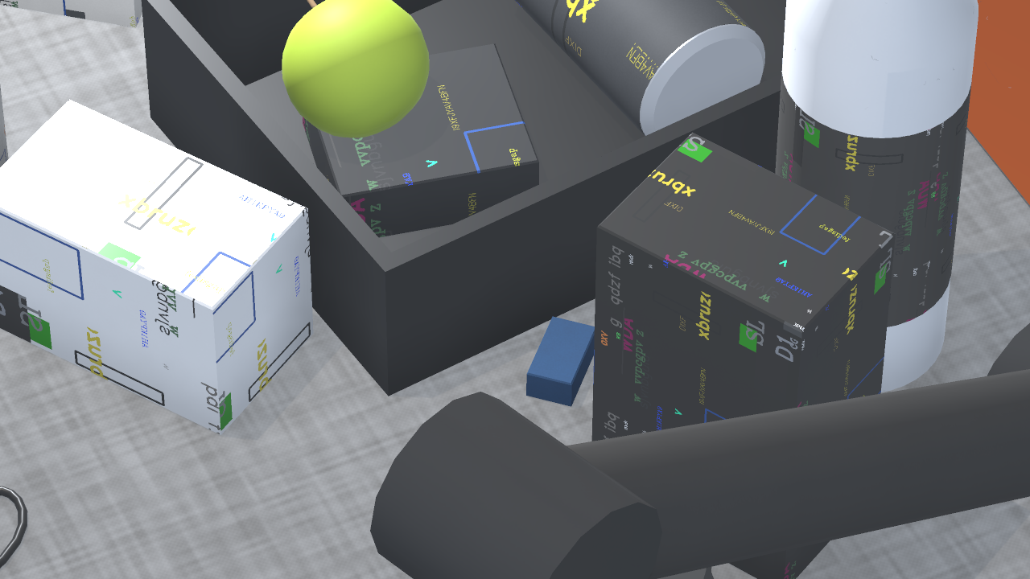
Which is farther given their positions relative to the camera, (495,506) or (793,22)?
(793,22)

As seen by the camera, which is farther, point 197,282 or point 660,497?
point 197,282

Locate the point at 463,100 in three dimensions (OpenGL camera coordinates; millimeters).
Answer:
(-23, 82, -1943)

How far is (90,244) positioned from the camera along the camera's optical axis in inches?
71.67

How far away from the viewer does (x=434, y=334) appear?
1.86 metres

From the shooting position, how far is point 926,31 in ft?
5.68

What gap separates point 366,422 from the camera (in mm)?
1856

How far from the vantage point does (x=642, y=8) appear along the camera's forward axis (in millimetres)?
1935

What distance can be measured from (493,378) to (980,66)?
1.43 m

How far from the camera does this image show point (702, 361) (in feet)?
5.68

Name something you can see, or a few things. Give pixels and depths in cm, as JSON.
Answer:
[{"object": "block", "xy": [561, 362], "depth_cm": 186.1}]

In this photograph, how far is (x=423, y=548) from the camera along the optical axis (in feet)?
4.29

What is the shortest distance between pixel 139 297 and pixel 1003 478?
424 millimetres

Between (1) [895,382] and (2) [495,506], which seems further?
(1) [895,382]

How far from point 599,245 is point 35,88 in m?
0.37

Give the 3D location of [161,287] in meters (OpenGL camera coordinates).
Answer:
(-0.143, 0.001, -1.806)

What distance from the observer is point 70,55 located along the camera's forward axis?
201.0cm

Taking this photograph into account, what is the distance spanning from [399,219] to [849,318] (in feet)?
0.90
